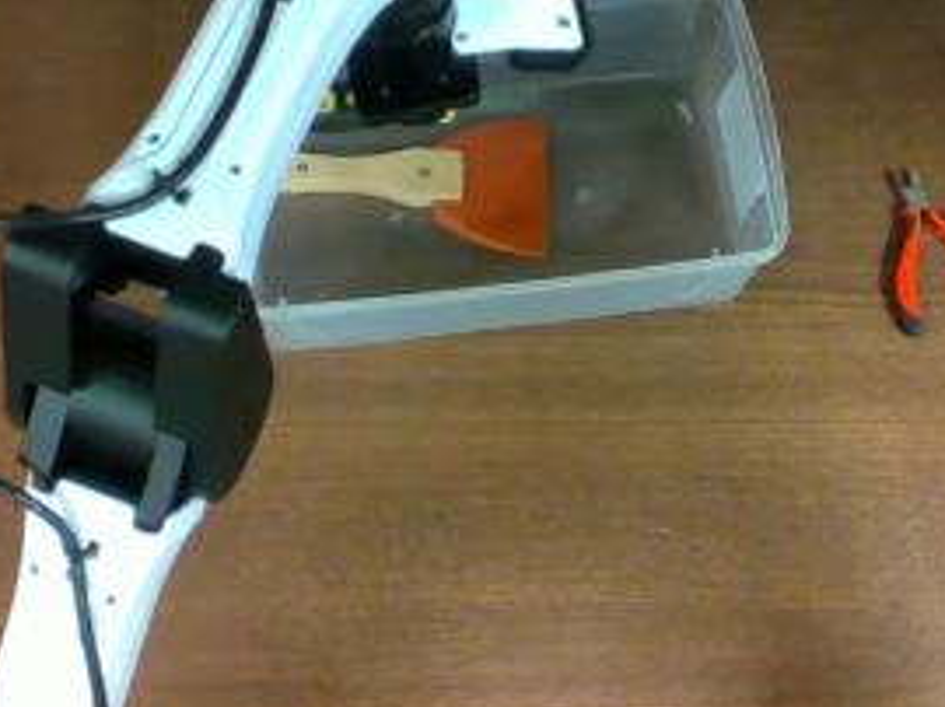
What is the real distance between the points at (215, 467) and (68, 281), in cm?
9.5
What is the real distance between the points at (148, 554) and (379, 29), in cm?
28.5
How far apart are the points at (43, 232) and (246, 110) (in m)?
0.088
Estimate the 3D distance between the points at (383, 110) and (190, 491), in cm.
26.0
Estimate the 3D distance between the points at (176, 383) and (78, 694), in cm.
15.3
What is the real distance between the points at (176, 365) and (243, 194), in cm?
6.8
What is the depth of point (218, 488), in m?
0.632
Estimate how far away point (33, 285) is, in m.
0.582
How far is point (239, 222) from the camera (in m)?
0.589
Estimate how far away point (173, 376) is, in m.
0.587
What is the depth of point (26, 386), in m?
0.620
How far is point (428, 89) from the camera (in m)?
0.819
